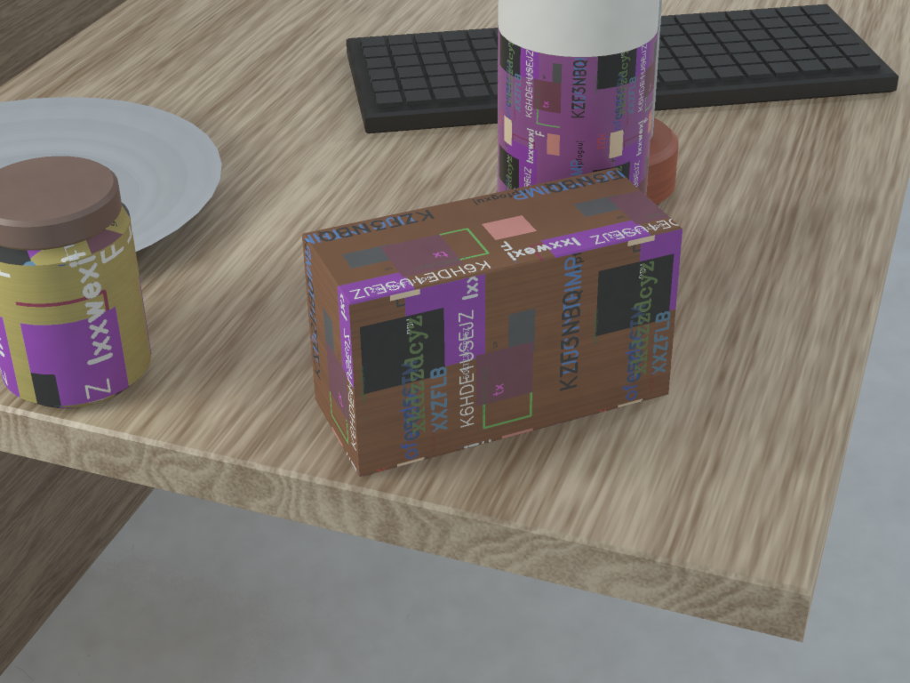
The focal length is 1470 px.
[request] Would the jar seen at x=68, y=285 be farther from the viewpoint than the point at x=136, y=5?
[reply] No.
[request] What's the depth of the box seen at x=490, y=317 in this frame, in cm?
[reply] The depth is 64.0 centimeters.
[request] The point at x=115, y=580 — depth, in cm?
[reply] The point at x=115, y=580 sits about 156.1 centimeters away.
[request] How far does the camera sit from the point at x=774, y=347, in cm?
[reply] 74.1 centimeters or so.
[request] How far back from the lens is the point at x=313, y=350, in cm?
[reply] Maybe 68.8 centimeters.
